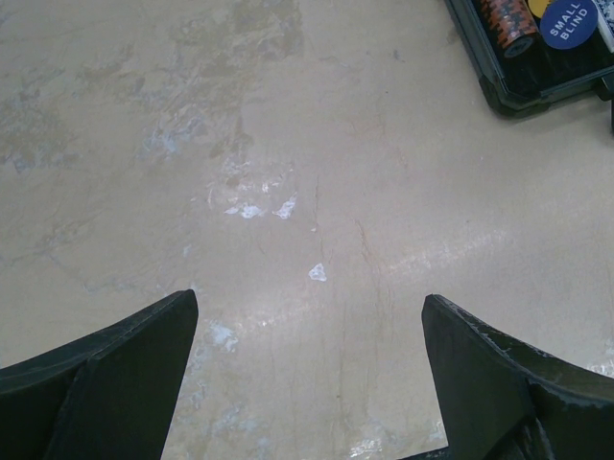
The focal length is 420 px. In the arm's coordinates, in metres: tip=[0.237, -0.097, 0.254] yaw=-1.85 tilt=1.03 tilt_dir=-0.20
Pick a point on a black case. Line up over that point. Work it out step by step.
Black case: pixel (537, 79)
Where the gripper would land: (350, 306)
Offset right in the image ≈ 0.175 m
Offset up in the image ≈ 0.207 m
Image right, in the arm's axes = (cos(yaw), sin(yaw)) = (cos(-1.85), sin(-1.85)) = (-0.276, -0.961)
Image up, in the arm's axes = (-sin(yaw), cos(yaw)) = (0.961, -0.276)
Move = offset right × image right + offset up × image up = 0.175 × (-0.276, -0.961) + 0.207 × (0.961, -0.276) = (0.151, -0.225) m
New position = tip + move = (0.237, -0.097) + (0.151, -0.225) = (0.388, -0.322) m
Length of the move = √(0.151² + (-0.225)²) = 0.271 m
Already lined up (within 0.02 m)? 0.271 ≥ 0.02, so no
